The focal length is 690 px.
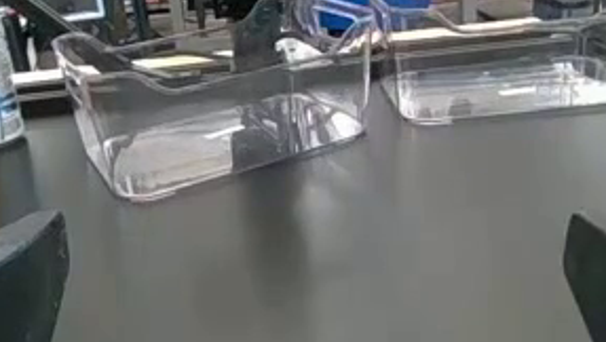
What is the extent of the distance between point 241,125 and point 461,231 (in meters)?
0.186

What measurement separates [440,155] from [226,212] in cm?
17.9

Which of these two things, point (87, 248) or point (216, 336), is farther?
point (87, 248)

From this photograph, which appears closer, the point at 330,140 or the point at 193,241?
the point at 193,241

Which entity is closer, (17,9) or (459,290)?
(459,290)

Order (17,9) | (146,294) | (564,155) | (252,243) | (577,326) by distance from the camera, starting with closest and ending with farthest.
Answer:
(577,326), (146,294), (252,243), (564,155), (17,9)

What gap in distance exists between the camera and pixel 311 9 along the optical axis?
584 millimetres

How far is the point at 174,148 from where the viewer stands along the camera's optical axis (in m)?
0.517

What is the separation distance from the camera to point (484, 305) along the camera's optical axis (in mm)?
380

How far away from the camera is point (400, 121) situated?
619 millimetres

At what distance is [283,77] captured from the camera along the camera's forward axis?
0.531m

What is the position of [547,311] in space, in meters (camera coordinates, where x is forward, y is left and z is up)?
(0.372, -0.126, -0.072)

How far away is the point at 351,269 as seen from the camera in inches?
16.47

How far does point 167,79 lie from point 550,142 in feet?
0.999

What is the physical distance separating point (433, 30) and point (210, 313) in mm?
353

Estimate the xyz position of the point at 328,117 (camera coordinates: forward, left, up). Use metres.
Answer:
(0.571, -0.020, 0.045)

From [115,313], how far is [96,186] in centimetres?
17.8

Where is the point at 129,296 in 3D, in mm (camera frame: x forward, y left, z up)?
(408, 104, -74)

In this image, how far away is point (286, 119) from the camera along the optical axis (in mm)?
551

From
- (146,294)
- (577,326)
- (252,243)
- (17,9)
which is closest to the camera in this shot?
(577,326)

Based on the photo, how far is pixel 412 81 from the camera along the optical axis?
629mm

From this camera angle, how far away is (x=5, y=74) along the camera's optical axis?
0.629 m

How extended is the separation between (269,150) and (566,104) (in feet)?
0.886
